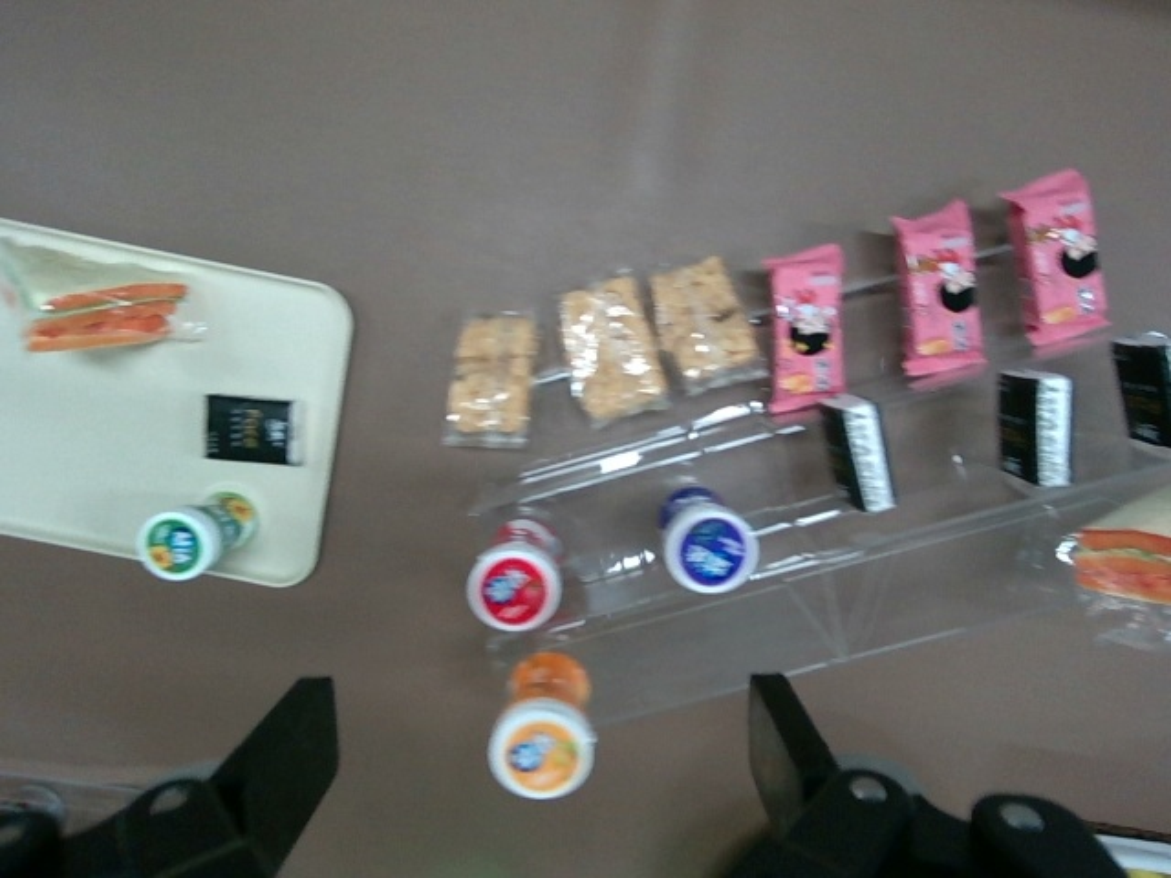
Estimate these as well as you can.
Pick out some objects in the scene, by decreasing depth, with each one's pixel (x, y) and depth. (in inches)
- clear plastic shelf: [965, 546], 24.4 in
- white tray: [94, 445], 23.8 in
- black box: [236, 428], 22.6 in
- pink snack package: [941, 317], 20.7 in
- pink snack package: [805, 286], 20.6 in
- pink snack package: [1051, 220], 20.4 in
- wrapped sandwich: [63, 299], 19.7 in
- black box: [859, 458], 18.2 in
- black box: [1034, 406], 18.2 in
- wrapped sandwich: [1126, 553], 16.9 in
- orange bottle: [542, 743], 15.5 in

